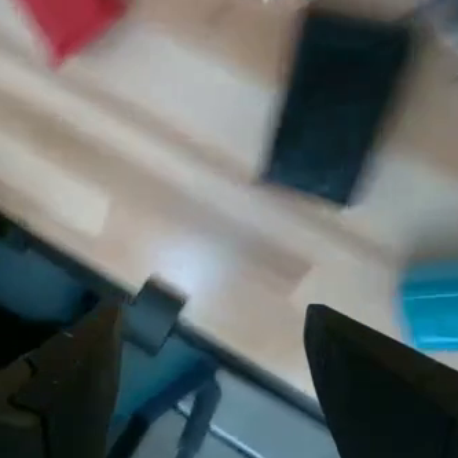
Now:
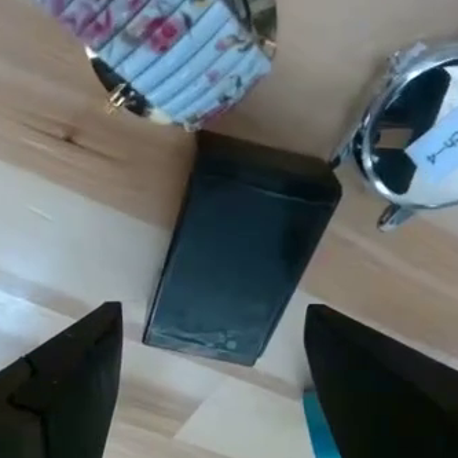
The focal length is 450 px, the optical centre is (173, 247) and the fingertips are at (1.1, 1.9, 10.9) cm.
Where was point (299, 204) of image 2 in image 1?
[380, 56]
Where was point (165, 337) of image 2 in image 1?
[276, 182]
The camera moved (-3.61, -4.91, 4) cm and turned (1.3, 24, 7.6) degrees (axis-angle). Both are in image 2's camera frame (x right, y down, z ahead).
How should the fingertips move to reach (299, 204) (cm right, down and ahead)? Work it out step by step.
Match in image 1: (380, 56)
Lens distortion: small
With the camera's turn undone = (380, 56) rotated by (-1.3, -24, -7.6) degrees = (155, 72)
Shift in x = 155 - 299 = -144 px
Pixels from centre = 155 - 173 = -18 px
Depth = (focal length * move right - pixels from centre * move ahead) / shift = (450 * (-3.61) - (-18) * 4) / (-144) = (-1624.5 - (-72)) / (-144) = -1552.5 / (-144) = 10.8 cm
Right of the camera = (x - centre x) * depth / focal length = (299 - 173) * 10.8 / 450 = 3.0 cm
Down from the camera = (y - centre y) * depth / focal length = (204 - 247) * 10.8 / 450 = -1.0 cm
From the fingertips = (right, down, depth) - fingertips = (3.0, -1.0, 10.8) - (1.1, 1.9, 10.9) = (1.9, -2.9, -0.1) cm
Is that point where the fingertips would close? no
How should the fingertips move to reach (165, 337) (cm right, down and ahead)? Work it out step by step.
Match in image 1: (276, 182)
Lens distortion: small
With the camera's turn undone = (276, 182) rotated by (-1.3, -24, -7.6) degrees = (76, 192)
Shift in y = 192 - 337 = -145 px
Pixels from centre = 192 - 247 = -55 px
Depth = (focal length * move down - pixels from centre * move ahead) / shift = (450 * (-4.91) - (-55) * 4) / (-145) = (-2209.5 - (-220)) / (-145) = -1989.5 / (-145) = 13.7 cm
Right of the camera = (x - centre x) * depth / focal length = (165 - 173) * 13.7 / 450 = -0.2 cm
Down from the camera = (y - centre y) * depth / focal length = (337 - 247) * 13.7 / 450 = 2.7 cm
From the fingertips = (right, down, depth) - fingertips = (-0.2, 2.7, 13.7) - (1.1, 1.9, 10.9) = (-1.3, 0.8, 2.8) cm
Is that point where the fingertips would close? no
